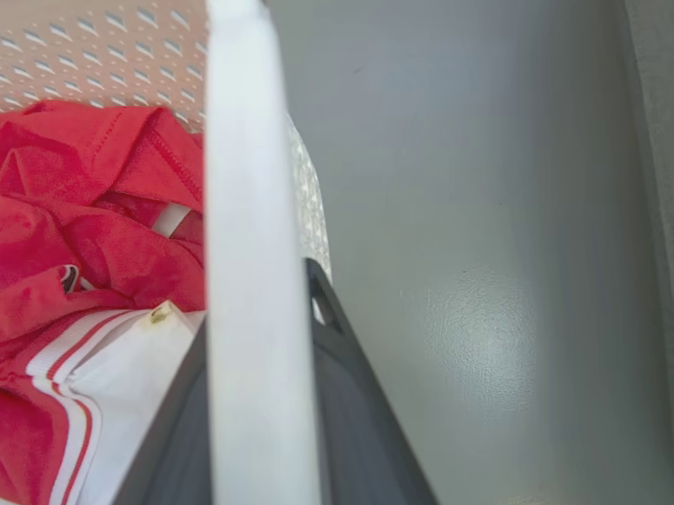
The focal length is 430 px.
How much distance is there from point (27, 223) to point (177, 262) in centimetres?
5.5

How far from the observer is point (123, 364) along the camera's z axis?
13.7 centimetres

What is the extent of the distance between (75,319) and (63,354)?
1.3 cm

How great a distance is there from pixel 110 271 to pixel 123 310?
1.6 cm

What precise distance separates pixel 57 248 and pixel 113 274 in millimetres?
23

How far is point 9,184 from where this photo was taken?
0.473 feet

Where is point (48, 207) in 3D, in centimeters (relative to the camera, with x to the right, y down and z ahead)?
(-10.7, -1.7, 14.1)

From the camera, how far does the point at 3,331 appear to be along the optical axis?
4.86 inches

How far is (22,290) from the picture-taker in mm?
124

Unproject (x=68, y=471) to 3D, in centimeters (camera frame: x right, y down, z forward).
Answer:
(-9.6, 8.0, 14.0)

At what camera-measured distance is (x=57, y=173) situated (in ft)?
0.487

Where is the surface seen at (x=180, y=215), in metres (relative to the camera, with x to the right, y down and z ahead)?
(-0.066, -0.016, 0.173)

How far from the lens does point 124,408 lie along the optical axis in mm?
137

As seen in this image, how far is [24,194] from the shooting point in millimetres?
143

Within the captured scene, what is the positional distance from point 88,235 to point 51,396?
0.061 m

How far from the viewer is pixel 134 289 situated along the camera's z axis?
0.520 feet

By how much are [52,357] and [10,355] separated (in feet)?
0.055

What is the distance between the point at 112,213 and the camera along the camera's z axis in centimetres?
15.3
